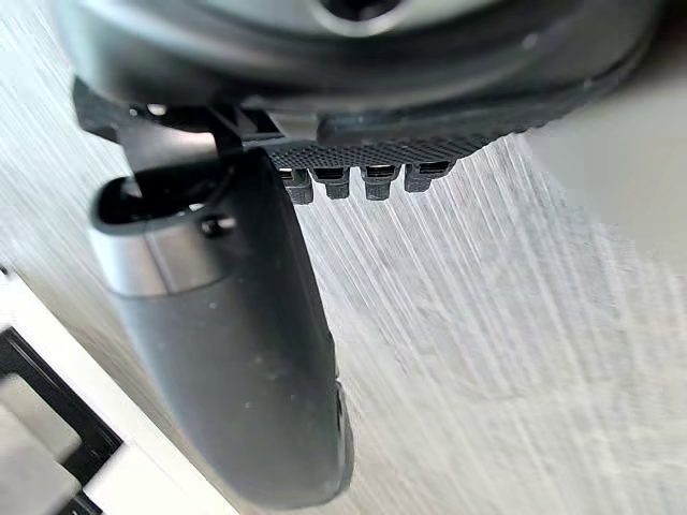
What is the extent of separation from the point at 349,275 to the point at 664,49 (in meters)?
0.669

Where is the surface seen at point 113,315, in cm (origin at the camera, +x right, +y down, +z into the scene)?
(-75.1, 17.1, 103.4)

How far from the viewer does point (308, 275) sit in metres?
0.072

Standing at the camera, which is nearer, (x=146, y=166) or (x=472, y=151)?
(x=146, y=166)

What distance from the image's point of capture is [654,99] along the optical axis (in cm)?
12.1

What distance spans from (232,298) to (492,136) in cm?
6.2

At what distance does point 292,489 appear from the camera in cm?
8.0

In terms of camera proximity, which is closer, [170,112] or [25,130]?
[170,112]

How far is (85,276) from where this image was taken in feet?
3.226

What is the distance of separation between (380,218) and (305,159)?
590 millimetres

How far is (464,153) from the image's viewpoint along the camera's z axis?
8.2cm

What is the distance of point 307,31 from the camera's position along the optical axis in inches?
1.73

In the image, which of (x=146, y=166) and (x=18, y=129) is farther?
(x=18, y=129)

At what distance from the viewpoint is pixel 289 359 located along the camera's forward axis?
0.065 meters

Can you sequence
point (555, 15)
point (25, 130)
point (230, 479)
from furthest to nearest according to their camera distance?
point (25, 130)
point (230, 479)
point (555, 15)

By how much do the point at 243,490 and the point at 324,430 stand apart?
23 millimetres

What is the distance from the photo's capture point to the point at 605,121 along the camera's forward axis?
6.30 inches

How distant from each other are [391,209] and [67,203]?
87.0 centimetres

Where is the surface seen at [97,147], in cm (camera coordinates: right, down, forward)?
(-59.7, -27.1, 76.7)

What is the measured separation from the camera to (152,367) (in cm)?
6.0

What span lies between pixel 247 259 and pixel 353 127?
0.102 ft

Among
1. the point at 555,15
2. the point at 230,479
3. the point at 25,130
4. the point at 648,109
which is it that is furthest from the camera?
the point at 25,130

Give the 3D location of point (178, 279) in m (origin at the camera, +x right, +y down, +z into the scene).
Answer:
(-0.027, 0.003, 0.052)
